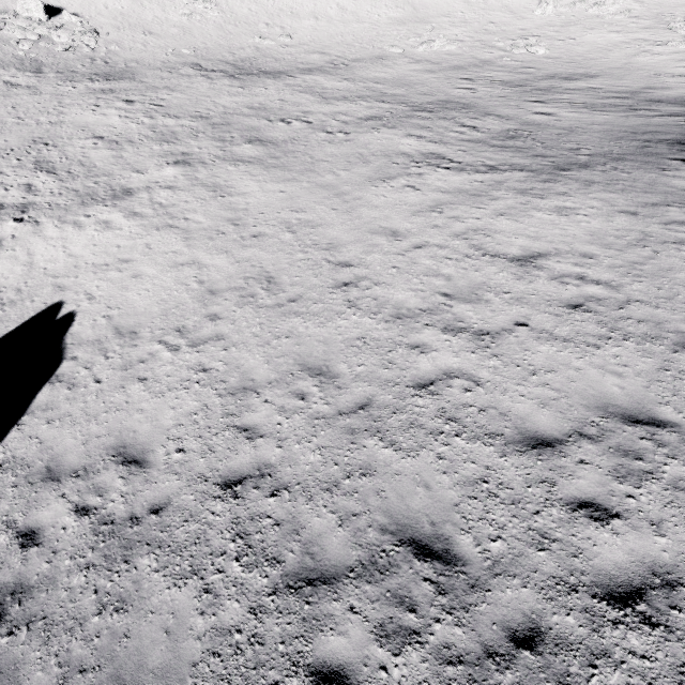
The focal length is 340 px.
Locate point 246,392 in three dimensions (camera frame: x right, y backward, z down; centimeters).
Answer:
(-218, -778, 113)

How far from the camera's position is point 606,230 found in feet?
32.4

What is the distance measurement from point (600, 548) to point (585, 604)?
2.53 feet

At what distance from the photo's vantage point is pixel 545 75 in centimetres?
2617

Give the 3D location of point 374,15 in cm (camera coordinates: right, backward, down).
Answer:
(327, -3550, -3389)

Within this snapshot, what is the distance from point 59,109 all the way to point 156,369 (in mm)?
22751

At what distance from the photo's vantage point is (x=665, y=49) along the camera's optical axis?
28078mm

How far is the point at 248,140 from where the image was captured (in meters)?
17.9

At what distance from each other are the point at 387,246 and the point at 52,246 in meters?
12.4

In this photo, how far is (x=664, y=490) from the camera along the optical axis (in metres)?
5.04

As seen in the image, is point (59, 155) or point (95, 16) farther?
point (95, 16)

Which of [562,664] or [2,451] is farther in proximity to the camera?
[2,451]

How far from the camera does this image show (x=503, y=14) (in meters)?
34.2

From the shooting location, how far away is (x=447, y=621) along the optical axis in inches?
174

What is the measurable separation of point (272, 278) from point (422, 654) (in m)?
9.23

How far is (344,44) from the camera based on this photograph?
32.7 meters

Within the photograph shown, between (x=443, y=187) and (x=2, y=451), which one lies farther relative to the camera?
(x=443, y=187)

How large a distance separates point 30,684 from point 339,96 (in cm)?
2780

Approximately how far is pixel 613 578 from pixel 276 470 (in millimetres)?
5162

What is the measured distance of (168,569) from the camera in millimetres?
5430

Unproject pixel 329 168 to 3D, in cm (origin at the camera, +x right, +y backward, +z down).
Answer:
(-60, -1533, -778)

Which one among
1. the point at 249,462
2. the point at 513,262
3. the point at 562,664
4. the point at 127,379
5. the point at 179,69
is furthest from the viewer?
the point at 179,69

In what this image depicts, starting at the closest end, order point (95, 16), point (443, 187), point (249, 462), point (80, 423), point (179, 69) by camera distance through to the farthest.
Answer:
point (249, 462) < point (80, 423) < point (443, 187) < point (179, 69) < point (95, 16)
